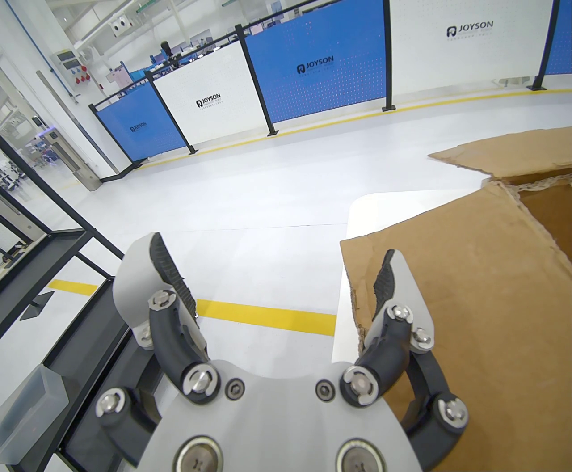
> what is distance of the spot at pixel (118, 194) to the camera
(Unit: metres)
2.99 meters
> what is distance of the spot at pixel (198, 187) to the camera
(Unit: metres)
2.32 meters
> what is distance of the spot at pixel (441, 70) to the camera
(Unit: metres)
1.97 meters
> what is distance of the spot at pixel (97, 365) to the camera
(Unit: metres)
0.70 meters
